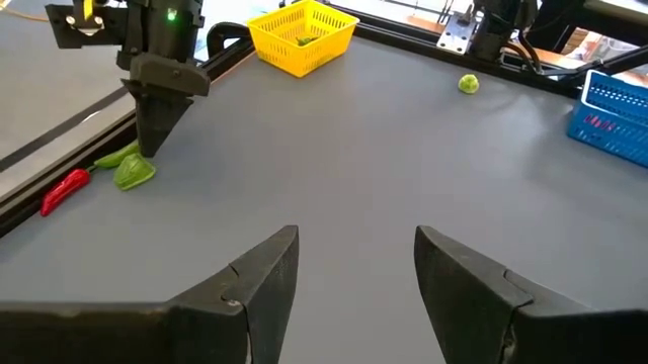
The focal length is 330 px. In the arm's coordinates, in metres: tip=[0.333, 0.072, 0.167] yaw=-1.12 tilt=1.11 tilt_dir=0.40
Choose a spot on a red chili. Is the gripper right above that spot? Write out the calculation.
Red chili: pixel (77, 178)
Spot straight below the gripper: below the image
Offset right in the image ≈ -0.243 m
Offset up in the image ≈ 0.164 m
Image right, in the arm's axes = (cos(yaw), sin(yaw)) = (cos(-1.12), sin(-1.12)) = (0.436, -0.900)
Image up, in the arm's axes = (-sin(yaw), cos(yaw)) = (0.900, 0.436)
Move = offset right × image right + offset up × image up = -0.243 × (0.436, -0.900) + 0.164 × (0.900, 0.436) = (0.042, 0.290) m
Goal = tip + move = (0.333, 0.072) + (0.042, 0.290) = (0.375, 0.362) m
Distance to move = √(0.042² + 0.290²) = 0.293 m
Lined up (within 0.02 m)? 0.293 ≥ 0.02, so no
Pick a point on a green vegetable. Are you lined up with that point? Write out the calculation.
Green vegetable: pixel (136, 171)
Spot straight below the gripper: below the image
Offset right in the image ≈ -0.191 m
Offset up in the image ≈ 0.178 m
Image right, in the arm's axes = (cos(yaw), sin(yaw)) = (cos(-1.12), sin(-1.12)) = (0.436, -0.900)
Image up, in the arm's axes = (-sin(yaw), cos(yaw)) = (0.900, 0.436)
Move = offset right × image right + offset up × image up = -0.191 × (0.436, -0.900) + 0.178 × (0.900, 0.436) = (0.077, 0.250) m
Goal = tip + move = (0.333, 0.072) + (0.077, 0.250) = (0.410, 0.322) m
Distance to move = √(0.077² + 0.250²) = 0.262 m
Lined up (within 0.02 m)? 0.262 ≥ 0.02, so no
